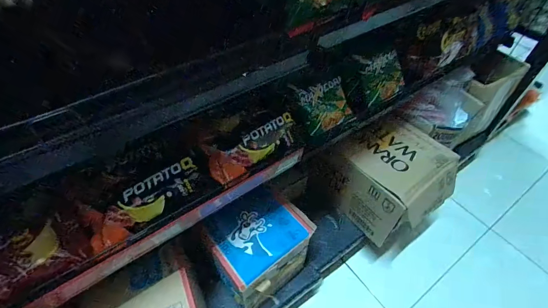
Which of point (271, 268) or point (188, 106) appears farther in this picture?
point (271, 268)

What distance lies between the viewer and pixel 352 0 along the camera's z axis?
23.10 inches

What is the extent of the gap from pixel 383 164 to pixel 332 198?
0.180 m

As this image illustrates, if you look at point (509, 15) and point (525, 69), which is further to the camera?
point (525, 69)

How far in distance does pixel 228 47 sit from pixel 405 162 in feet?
1.792

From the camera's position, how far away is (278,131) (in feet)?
1.894

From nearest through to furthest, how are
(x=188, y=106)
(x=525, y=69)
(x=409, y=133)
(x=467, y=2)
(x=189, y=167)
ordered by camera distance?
(x=189, y=167) → (x=188, y=106) → (x=467, y=2) → (x=409, y=133) → (x=525, y=69)

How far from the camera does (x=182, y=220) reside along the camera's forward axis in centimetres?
49.2

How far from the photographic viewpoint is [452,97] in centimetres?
90.9

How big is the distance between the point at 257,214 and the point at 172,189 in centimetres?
24.6

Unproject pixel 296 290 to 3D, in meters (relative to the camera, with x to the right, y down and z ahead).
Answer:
(0.062, 0.369, 0.810)

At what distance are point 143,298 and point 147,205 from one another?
0.222 m

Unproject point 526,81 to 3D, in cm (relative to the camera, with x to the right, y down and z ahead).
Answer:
(90.1, -26.1, 107.2)

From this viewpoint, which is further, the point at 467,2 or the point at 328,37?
the point at 467,2

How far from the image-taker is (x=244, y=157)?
540 millimetres

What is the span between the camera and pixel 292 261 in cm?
71.0

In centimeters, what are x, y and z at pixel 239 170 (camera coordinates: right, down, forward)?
(-6.1, 2.9, 53.3)

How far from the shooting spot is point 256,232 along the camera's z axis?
0.661 meters

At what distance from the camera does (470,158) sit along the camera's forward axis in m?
1.225

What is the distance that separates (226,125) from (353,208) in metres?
0.475

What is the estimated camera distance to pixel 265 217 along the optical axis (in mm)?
679

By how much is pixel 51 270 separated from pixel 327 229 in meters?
0.651

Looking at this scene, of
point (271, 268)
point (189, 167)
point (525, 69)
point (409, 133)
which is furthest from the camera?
point (525, 69)
